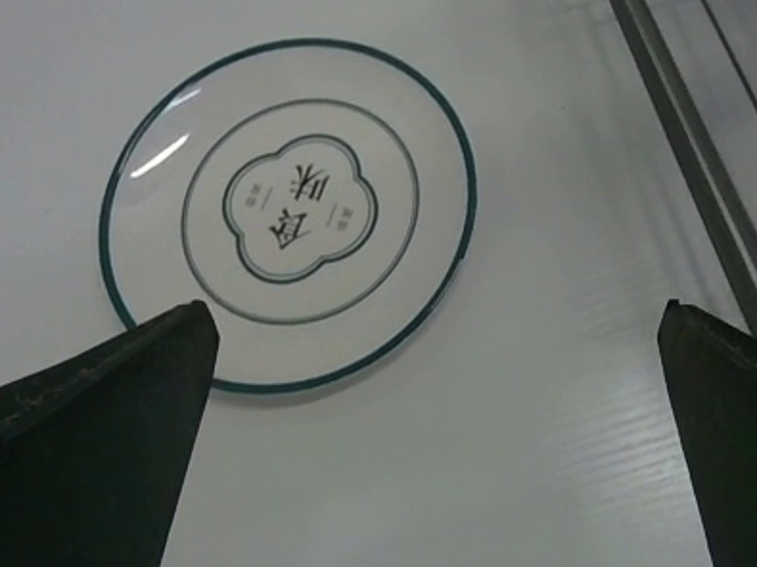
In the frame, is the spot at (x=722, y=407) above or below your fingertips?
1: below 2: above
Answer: 1
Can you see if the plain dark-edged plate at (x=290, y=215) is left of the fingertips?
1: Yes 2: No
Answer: 1
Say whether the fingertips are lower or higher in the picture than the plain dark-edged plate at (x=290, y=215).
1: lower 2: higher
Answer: 1
